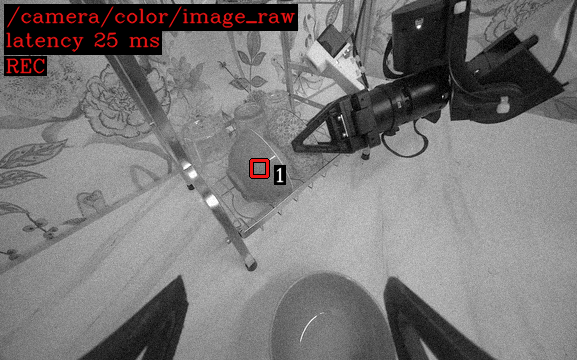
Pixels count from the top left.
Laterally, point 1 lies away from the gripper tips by 0.031 m left.
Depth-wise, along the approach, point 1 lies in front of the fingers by 0.176 m.
